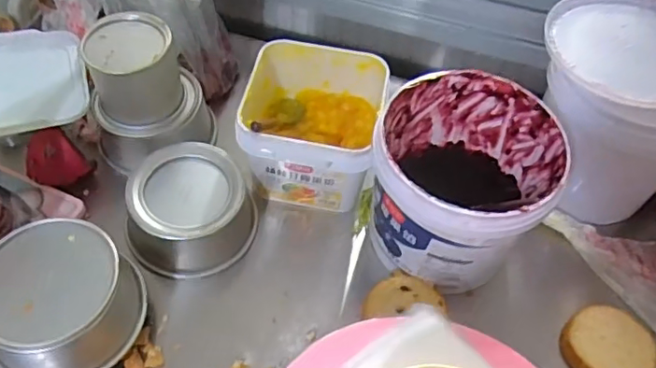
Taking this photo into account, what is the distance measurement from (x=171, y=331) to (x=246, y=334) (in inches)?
3.52

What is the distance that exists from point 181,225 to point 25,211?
19.8cm

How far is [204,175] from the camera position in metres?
0.683

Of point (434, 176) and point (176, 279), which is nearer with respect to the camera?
point (176, 279)

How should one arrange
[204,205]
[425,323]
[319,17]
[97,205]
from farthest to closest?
[319,17], [97,205], [204,205], [425,323]

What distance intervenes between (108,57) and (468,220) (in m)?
0.434

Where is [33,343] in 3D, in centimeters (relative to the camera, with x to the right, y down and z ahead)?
(-27.4, 14.8, 53.2)

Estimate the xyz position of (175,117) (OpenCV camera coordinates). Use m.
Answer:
(-0.201, -0.088, 0.750)

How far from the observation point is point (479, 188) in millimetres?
765

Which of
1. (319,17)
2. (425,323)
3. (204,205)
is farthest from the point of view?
(319,17)

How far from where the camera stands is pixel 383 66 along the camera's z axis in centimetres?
71.9

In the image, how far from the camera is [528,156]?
2.185 ft

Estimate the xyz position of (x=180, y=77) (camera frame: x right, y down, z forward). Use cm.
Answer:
(-19.1, -13.8, 74.3)

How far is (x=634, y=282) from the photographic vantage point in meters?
0.683

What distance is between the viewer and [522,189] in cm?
68.1

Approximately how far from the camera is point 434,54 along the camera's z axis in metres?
0.874

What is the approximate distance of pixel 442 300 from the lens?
650 mm

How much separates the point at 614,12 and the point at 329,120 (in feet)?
1.231

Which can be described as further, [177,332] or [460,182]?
[460,182]

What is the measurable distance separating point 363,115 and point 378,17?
7.78 inches

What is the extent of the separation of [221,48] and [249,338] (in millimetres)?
403

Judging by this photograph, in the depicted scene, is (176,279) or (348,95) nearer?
(176,279)

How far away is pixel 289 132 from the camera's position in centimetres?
75.0
